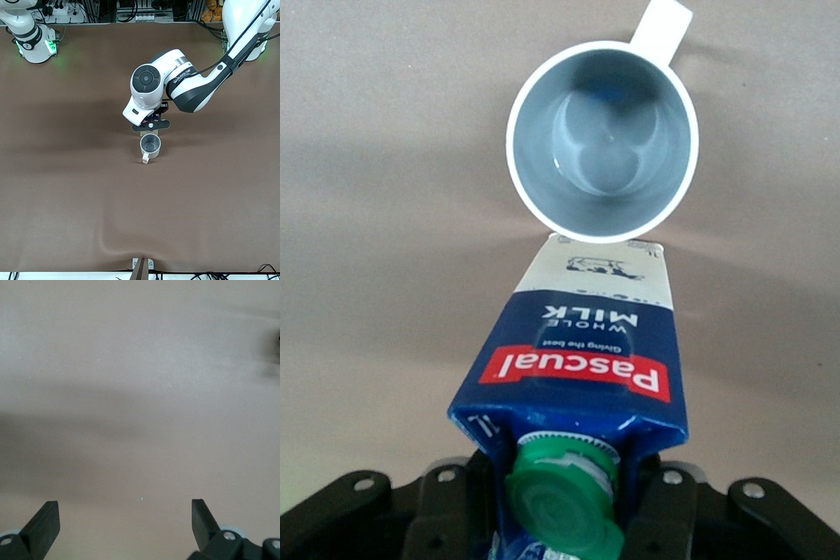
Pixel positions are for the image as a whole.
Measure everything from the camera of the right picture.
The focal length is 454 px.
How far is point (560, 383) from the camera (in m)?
0.123
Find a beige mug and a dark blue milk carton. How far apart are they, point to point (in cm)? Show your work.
Beige mug: at (603, 140), depth ≈ 27.7 cm
Dark blue milk carton: at (581, 350), depth ≈ 13.7 cm
Difference in the image plane ≈ 10.9 cm
Depth difference = 27.7 - 13.7 = 14.0 cm
Total distance = √(difference in the image plane² + depth difference²) = √(10.9² + 14.0²) = 17.7 cm
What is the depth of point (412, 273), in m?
0.320
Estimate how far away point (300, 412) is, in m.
0.369
